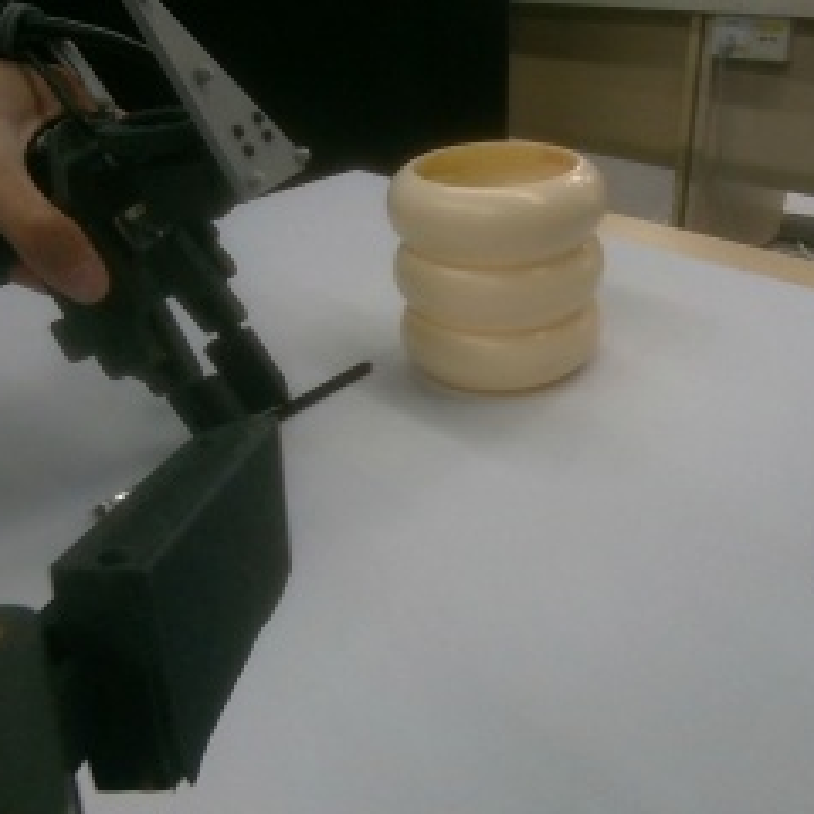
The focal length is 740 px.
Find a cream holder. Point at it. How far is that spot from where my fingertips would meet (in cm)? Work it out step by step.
Where the fingertips would meet: pixel (549, 449), depth ≈ 11.2 cm
Cream holder: pixel (493, 201), depth ≈ 30.9 cm
Ahead = object depth − fingertip depth = 30.9 − 11.2 = 19.7 cm
Right of the fingertips ≈ -0.8 cm
Down from the fingertips ≈ -9.2 cm
Total distance = √(ahead² + right² + down²) = √(19.7² + (-0.8)² + (-9.2)²) = 21.8 cm
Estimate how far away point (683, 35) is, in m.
1.532
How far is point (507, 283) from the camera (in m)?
0.324
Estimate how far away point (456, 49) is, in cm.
116.3
